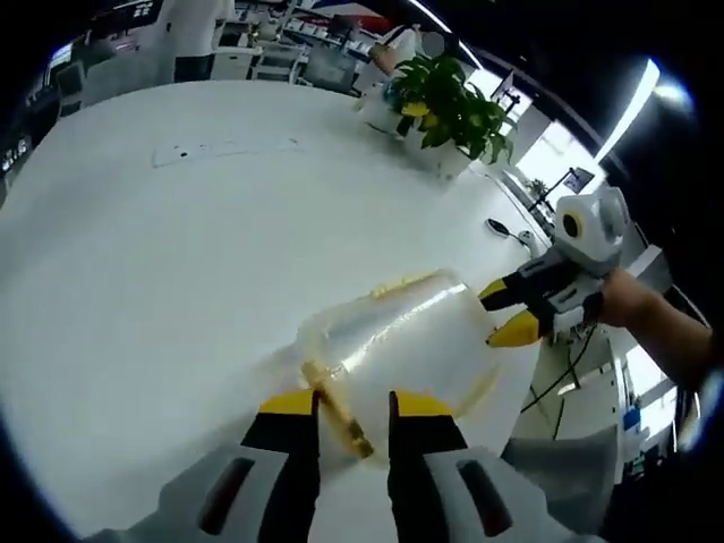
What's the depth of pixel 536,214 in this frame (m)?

2.39 m.

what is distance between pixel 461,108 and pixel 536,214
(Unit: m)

2.78 m.

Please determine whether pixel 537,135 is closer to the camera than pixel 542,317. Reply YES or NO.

NO.

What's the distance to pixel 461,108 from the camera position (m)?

0.45 m.

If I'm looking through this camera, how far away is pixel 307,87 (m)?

0.76 m.

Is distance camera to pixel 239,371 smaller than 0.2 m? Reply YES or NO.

YES.

